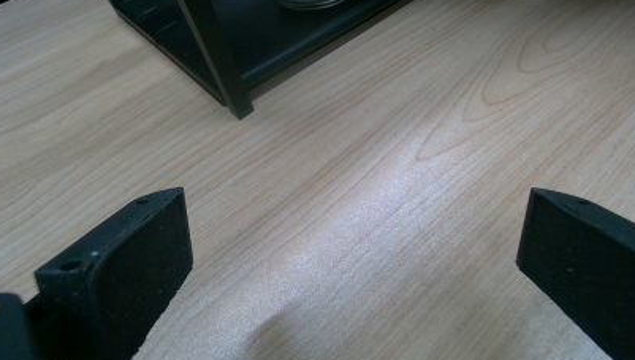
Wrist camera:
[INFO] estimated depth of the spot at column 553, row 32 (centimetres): 18.0
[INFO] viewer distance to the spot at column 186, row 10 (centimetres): 13.7
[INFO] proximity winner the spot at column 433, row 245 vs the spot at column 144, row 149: spot at column 433, row 245
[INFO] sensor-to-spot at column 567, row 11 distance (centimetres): 18.9
